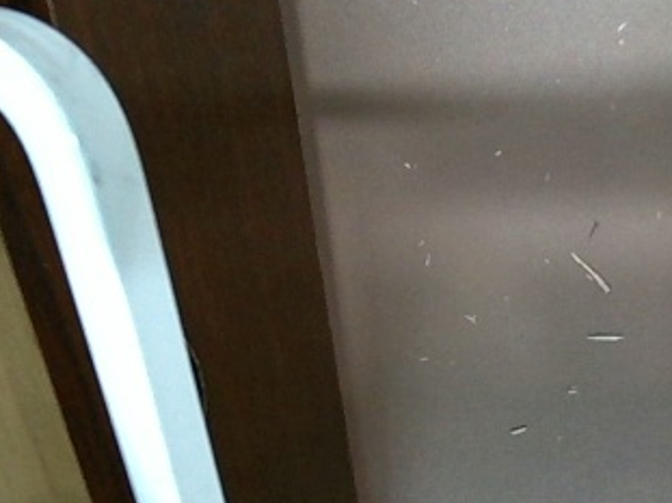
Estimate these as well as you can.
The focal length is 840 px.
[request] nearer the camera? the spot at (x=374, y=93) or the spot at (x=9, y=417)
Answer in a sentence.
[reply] The closer one is the spot at (x=9, y=417).
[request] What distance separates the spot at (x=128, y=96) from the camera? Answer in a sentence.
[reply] I'd say 6.8 inches.
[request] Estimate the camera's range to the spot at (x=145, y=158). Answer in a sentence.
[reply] It's 7.0 inches away.
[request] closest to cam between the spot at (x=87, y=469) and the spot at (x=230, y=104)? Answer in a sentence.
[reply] The spot at (x=87, y=469) sits closer.
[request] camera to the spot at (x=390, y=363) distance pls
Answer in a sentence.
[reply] That's 11.4 inches.
